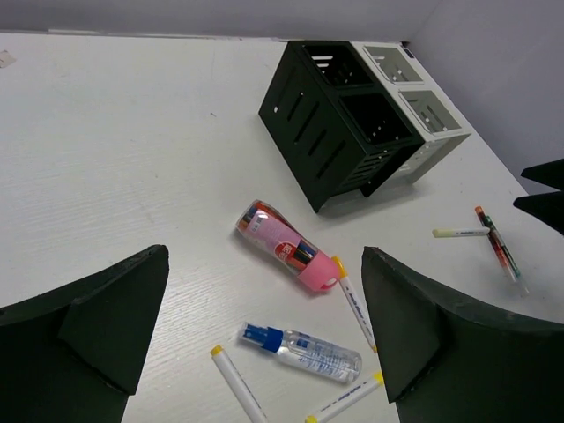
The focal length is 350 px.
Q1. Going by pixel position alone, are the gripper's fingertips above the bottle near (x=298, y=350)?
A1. Yes.

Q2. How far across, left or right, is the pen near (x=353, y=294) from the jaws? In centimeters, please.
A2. 10.3 to the right

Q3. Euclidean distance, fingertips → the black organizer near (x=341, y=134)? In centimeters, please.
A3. 28.6

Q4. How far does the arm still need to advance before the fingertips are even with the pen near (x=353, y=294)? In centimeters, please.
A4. 11.6

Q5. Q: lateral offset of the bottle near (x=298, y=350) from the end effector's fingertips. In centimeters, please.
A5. 2.9 to the right

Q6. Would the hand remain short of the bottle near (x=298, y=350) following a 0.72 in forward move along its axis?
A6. Yes.

